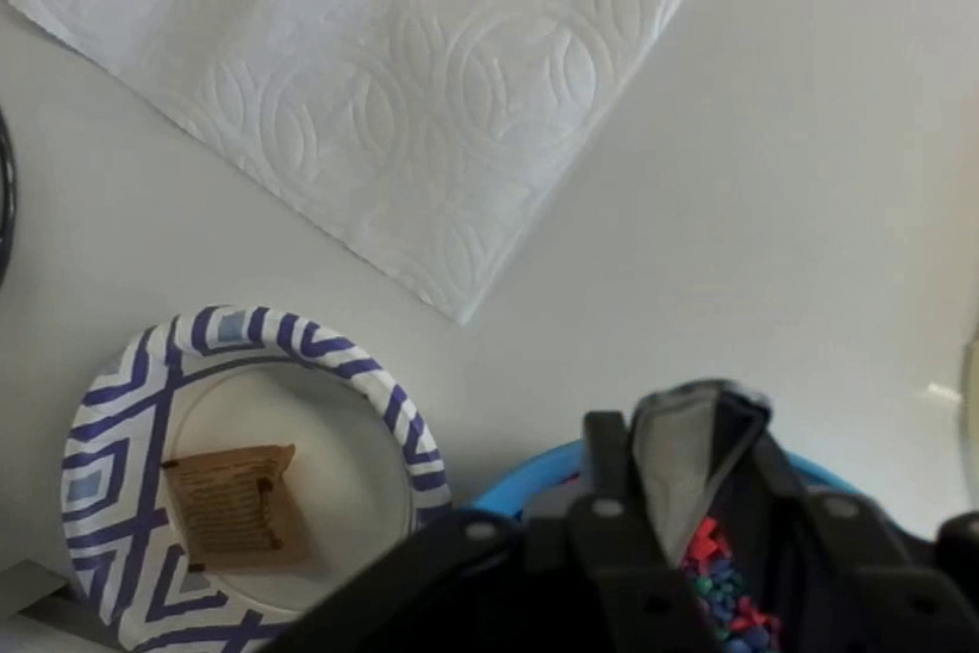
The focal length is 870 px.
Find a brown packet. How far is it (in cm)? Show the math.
Location: (236, 505)
Opposite edges: (227, 449), (246, 570)
Size in the image = √((246 - 227)² + (570 - 449)²) = 122 px
True size ≈ 5.0 cm
Distance from the camera = focal length × true size / size in the image = 870 × 5.0 / 122 = 35.7 cm
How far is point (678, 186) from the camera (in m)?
0.302
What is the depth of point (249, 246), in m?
0.337
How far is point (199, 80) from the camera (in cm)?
33.0
